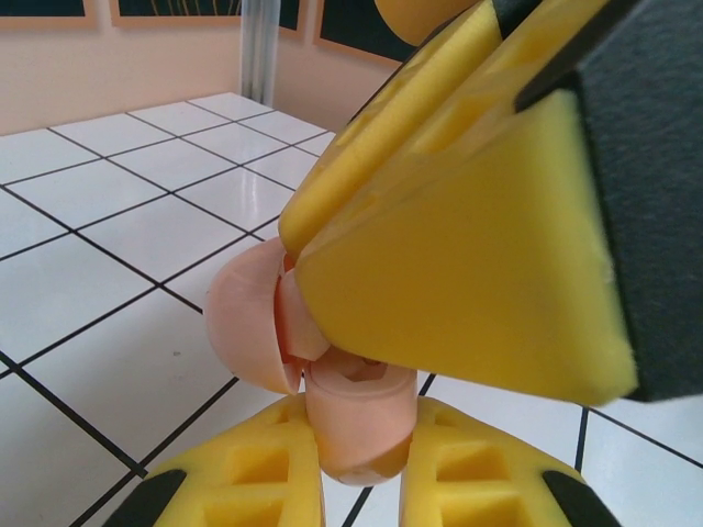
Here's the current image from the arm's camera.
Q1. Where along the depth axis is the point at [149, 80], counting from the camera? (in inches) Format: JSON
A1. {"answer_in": 22.8}

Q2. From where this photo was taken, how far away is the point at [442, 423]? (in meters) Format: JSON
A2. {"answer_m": 0.078}

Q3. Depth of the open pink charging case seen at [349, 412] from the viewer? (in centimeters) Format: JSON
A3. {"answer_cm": 6.9}

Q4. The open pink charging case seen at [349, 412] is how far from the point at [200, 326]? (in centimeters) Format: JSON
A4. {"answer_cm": 24.8}

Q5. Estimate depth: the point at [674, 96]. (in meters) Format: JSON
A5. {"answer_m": 0.036}

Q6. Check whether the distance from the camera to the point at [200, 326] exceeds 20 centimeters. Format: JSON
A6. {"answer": true}

